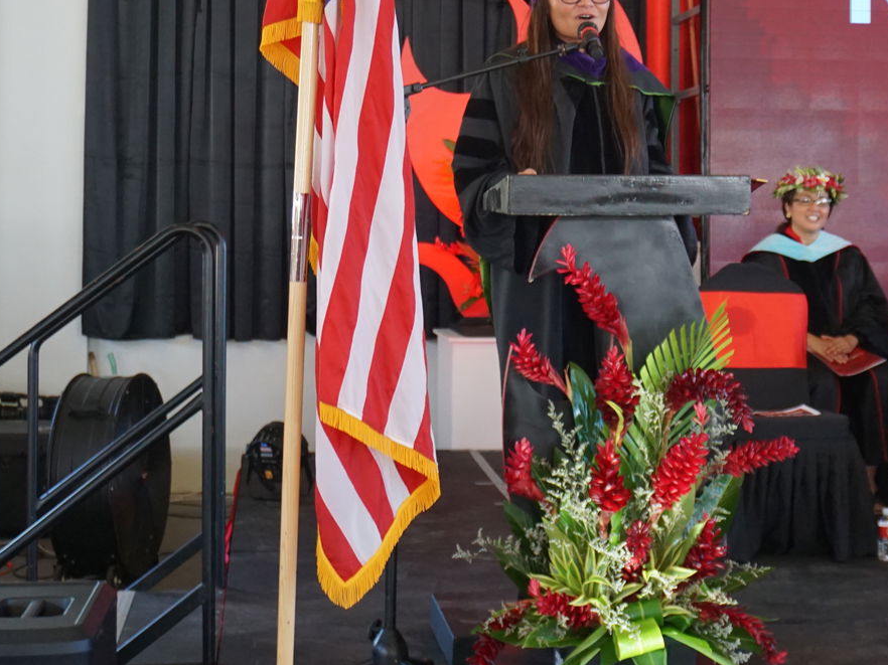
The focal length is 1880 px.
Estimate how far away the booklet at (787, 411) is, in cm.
600.0
